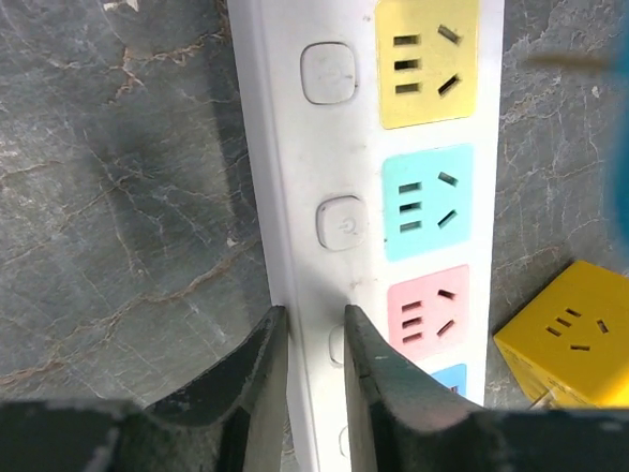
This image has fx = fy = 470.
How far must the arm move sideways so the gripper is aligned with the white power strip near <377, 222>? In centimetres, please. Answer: right: 2.0 cm
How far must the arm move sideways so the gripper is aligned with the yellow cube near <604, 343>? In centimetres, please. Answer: right: 11.9 cm
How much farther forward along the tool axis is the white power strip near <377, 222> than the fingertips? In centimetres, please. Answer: 1.9 cm
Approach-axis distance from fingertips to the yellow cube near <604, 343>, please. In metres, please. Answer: 0.012 m
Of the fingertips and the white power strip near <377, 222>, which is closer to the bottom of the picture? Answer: the fingertips
